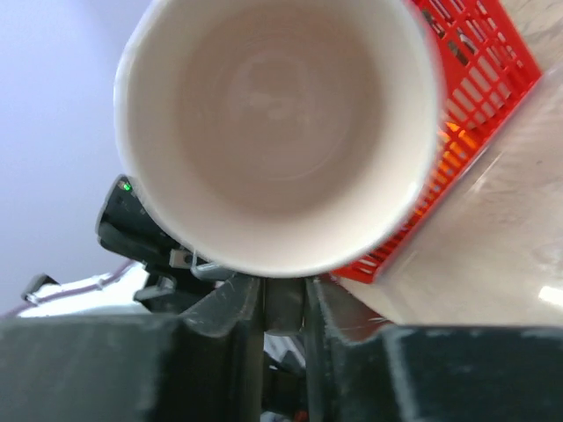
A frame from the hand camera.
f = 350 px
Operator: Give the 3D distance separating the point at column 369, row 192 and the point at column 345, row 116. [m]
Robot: The distance from the point at column 369, row 192 to the point at column 345, row 116 is 0.034 m.
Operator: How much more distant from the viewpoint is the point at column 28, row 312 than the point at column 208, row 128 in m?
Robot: The camera's distance to the point at column 28, row 312 is greater than its distance to the point at column 208, row 128 by 0.258 m.
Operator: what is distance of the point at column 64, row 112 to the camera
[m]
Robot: Seen from the camera, the point at column 64, row 112 lies at a depth of 0.663 m.
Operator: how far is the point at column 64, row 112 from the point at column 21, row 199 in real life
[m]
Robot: Taking depth into account, the point at column 21, row 199 and the point at column 64, row 112 are 0.201 m apart.
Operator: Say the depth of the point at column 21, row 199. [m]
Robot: Seen from the camera, the point at column 21, row 199 lies at a depth of 0.695 m.
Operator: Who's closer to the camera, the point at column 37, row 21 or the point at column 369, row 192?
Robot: Comparing the point at column 37, row 21 with the point at column 369, row 192, the nearer to the camera is the point at column 369, row 192.
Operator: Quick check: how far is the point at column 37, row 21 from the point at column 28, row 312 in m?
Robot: The straight-line distance between the point at column 37, row 21 and the point at column 28, row 312 is 0.534 m.
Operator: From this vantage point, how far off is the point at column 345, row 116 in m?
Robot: From where the picture was taken, the point at column 345, row 116 is about 0.130 m away.
